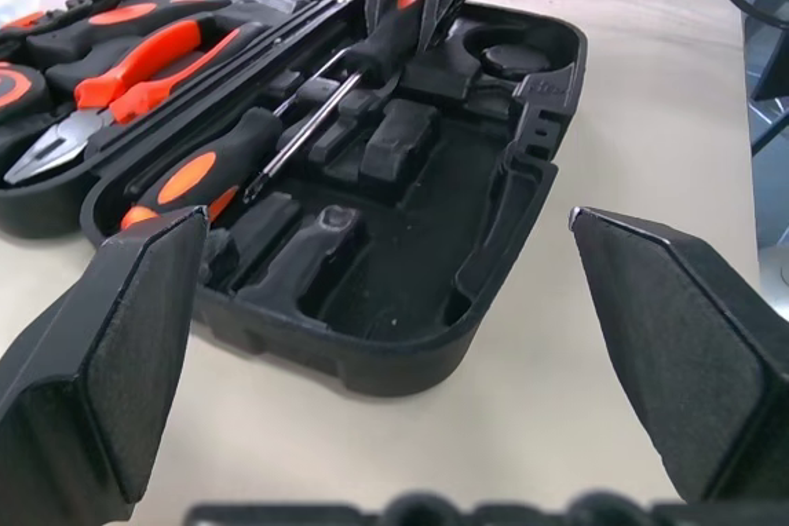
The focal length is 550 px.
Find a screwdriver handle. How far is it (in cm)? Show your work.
Pixel: (208, 178)
Opposite edges: (188, 158), (227, 204)
Apparent span = √((227 − 188)² + (204 − 158)²) = 60 px
Physical span ≈ 2.3 cm
Distance from the camera = focal length × physical span ÷ apparent span = 550 × 2.3 ÷ 60 = 21.1 cm
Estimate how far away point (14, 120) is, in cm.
23.5
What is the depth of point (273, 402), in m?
0.157
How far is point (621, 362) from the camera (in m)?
0.085
